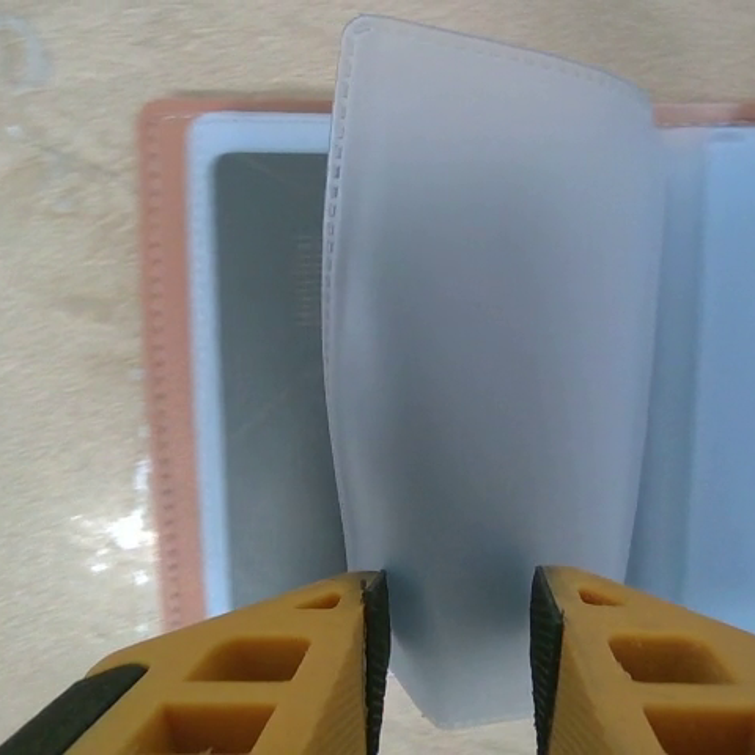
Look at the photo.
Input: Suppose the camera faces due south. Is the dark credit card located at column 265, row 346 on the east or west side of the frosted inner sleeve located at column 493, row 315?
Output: East
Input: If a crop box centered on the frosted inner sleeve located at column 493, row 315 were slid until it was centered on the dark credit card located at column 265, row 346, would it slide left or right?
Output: Left
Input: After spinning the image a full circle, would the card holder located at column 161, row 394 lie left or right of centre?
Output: Left
